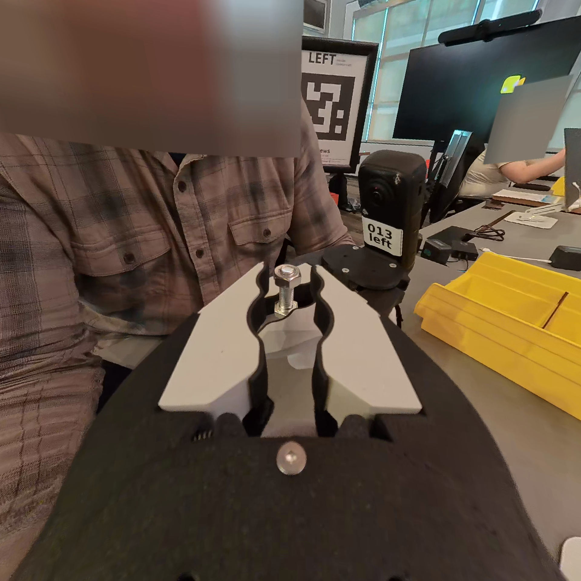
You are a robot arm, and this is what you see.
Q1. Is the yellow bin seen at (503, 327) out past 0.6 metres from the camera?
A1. no

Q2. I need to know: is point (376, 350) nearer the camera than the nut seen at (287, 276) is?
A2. yes

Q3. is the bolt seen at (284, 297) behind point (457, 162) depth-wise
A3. no

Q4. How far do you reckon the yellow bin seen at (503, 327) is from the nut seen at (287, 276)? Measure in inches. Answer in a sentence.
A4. The real-world distance between the yellow bin seen at (503, 327) and the nut seen at (287, 276) is approximately 13.8 inches.

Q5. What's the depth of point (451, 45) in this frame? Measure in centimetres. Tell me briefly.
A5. Looking through the camera, point (451, 45) is about 279.2 centimetres away.

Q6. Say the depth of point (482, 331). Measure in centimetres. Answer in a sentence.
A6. The estimated depth of point (482, 331) from the camera is 35.8 centimetres.

